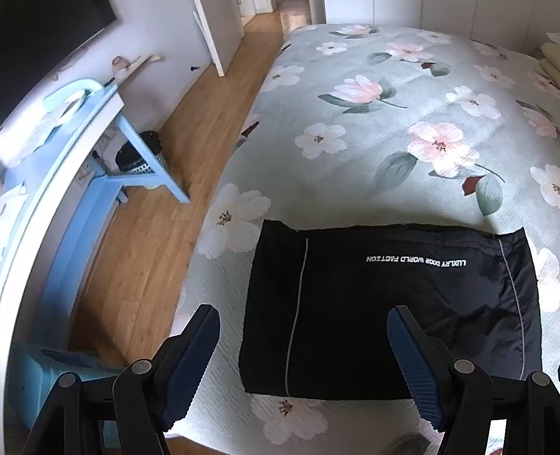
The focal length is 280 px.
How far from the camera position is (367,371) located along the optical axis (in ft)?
1.14

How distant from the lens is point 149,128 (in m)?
1.71

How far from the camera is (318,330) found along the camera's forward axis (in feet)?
1.27

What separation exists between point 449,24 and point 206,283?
85.51 inches

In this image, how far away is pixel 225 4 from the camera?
1939 millimetres

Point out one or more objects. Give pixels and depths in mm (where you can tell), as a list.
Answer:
- bin (140,154)
- wood floor (202,104): 1886 mm
- floral bed cover (404,140): 647 mm
- blue desk (59,177)
- black garment (357,310): 386 mm

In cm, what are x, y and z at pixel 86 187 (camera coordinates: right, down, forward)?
(-105.8, -21.8, 127.3)

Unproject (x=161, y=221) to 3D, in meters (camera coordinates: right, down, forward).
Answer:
(-0.609, -0.033, 1.366)

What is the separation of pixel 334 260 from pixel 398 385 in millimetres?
216

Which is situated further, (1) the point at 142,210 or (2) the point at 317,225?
(1) the point at 142,210

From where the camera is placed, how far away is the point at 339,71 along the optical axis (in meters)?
0.87

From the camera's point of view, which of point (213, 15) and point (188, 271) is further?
point (213, 15)

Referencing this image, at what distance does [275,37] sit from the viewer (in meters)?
2.40

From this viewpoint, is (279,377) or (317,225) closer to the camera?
(279,377)

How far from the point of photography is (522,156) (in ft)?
1.83

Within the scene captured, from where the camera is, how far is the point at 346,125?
27.80 inches

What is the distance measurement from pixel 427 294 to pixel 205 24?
222.7 centimetres

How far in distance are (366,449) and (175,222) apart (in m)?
1.25
